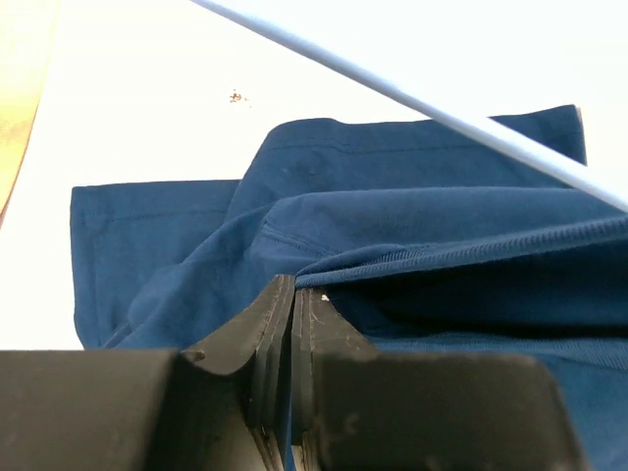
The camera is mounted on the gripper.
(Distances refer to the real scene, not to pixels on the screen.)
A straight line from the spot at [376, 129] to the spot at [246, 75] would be 11 centimetres long.
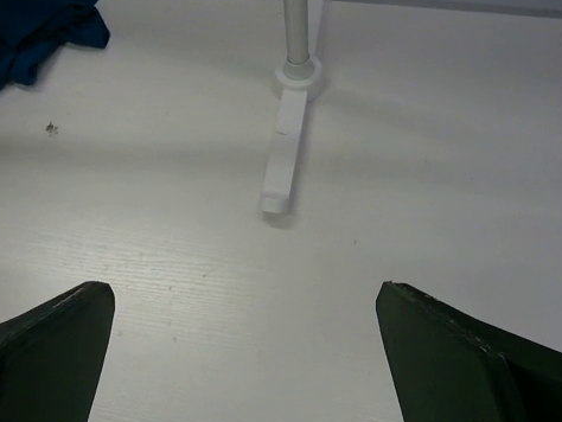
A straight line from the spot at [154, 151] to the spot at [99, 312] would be 42 centimetres long.
